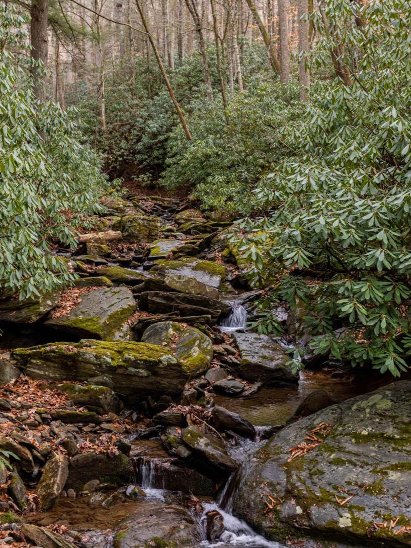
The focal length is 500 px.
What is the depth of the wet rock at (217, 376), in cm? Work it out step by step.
Edge pixels: (204, 378), (226, 371)
Physical span ≈ 36.1 cm
Apparent span = √((226 - 204)² + (378 - 371)²) = 23 px
Depth = focal length · physical span / apparent span = 500 · 36.1 / 23 = 784.8 cm
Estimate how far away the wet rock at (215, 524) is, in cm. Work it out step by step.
Edge pixels: (214, 509), (214, 542)
Physical span ≈ 32.2 cm
Apparent span = 542 - 509 = 33 px
Depth = focal length · physical span / apparent span = 500 · 32.2 / 33 = 487.9 cm
